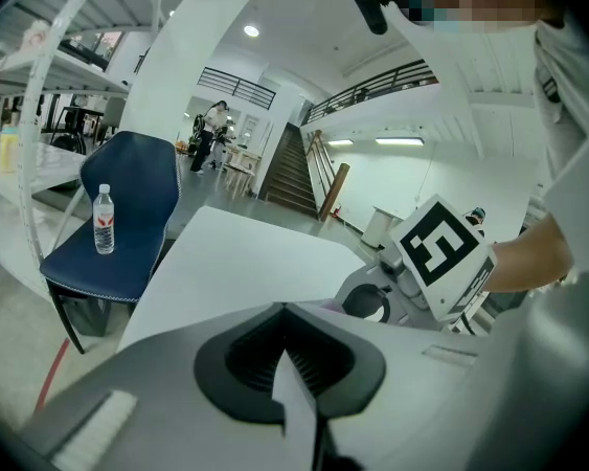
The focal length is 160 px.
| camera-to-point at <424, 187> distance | 253 cm |
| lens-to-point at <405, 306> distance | 14 cm |
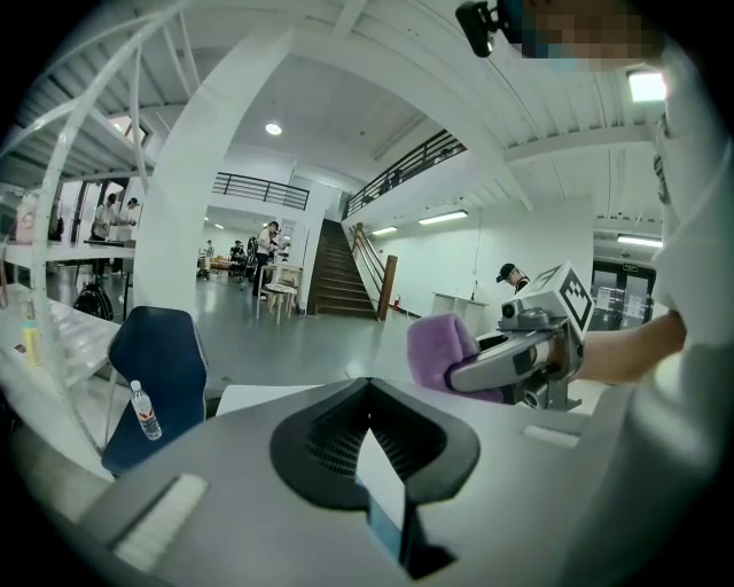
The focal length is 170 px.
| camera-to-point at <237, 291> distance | 301 cm |
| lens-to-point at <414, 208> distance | 363 cm |
